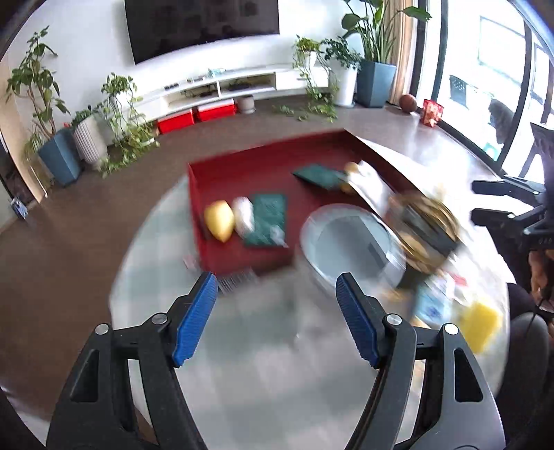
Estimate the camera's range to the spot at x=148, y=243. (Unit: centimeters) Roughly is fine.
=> The camera is 30 cm from the spot at x=148, y=243.
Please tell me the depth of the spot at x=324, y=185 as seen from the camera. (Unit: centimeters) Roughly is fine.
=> It's about 34 cm away.
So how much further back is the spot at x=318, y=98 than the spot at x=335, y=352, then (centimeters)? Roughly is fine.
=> Approximately 148 cm.
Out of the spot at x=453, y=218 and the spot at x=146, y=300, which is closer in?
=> Should be the spot at x=453, y=218.
